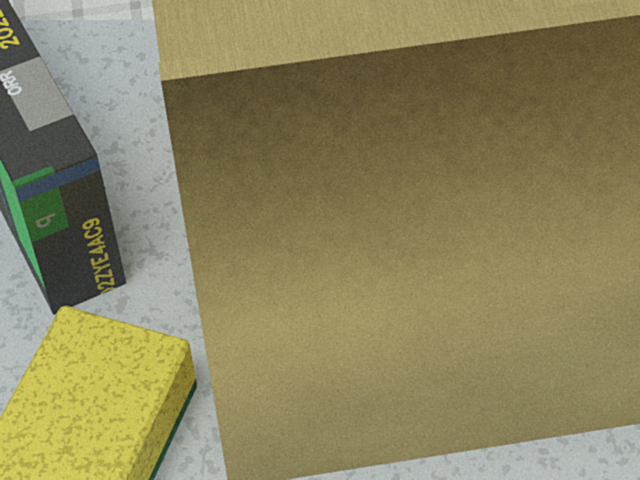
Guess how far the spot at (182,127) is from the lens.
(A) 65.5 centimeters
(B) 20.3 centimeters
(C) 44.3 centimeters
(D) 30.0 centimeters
C
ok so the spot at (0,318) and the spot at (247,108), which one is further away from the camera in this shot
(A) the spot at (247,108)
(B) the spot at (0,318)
B
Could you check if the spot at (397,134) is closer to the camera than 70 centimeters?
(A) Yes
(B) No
A
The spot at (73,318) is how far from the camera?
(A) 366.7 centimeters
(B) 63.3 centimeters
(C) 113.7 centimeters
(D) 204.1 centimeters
B
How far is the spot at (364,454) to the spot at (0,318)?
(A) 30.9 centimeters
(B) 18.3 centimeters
B
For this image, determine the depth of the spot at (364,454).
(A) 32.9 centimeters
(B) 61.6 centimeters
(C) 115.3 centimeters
B
